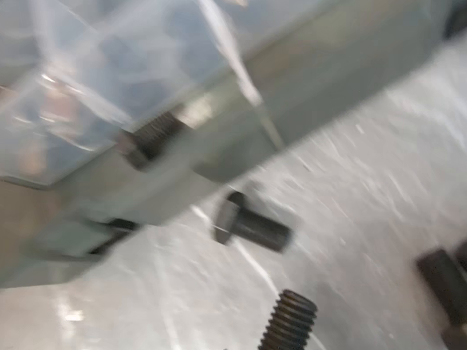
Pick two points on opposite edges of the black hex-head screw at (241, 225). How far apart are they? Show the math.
Real span ≈ 3.0 cm
Edge pixels: (219, 209), (275, 251)
Span in the image = sqrt((275 - 219)^2 + (251 - 209)^2) = 70 px
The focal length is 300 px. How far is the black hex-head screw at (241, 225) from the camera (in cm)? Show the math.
Depth = focal length * real span / span in the image = 300 * 3.0 / 70 = 12.9 cm
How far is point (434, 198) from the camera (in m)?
0.13
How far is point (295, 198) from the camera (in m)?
0.15
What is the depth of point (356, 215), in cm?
13.8
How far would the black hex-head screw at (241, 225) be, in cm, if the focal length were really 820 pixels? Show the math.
Depth = focal length * real span / span in the image = 820 * 3.0 / 70 = 35.1 cm
